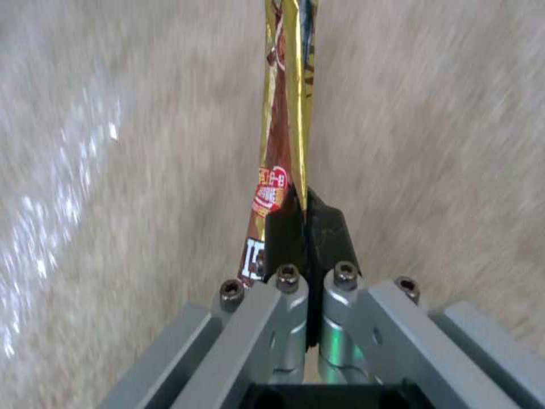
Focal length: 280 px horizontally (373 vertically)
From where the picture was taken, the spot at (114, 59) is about twenty-two centimetres away.
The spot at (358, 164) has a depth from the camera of nineteen centimetres.
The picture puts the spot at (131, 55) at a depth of twenty-two centimetres.
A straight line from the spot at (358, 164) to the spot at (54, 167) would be twenty-three centimetres long.
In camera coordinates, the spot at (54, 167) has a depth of twenty-one centimetres.
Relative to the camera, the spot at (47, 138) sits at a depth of twenty-one centimetres.
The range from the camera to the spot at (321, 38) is twenty centimetres.
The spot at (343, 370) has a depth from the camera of nine centimetres.
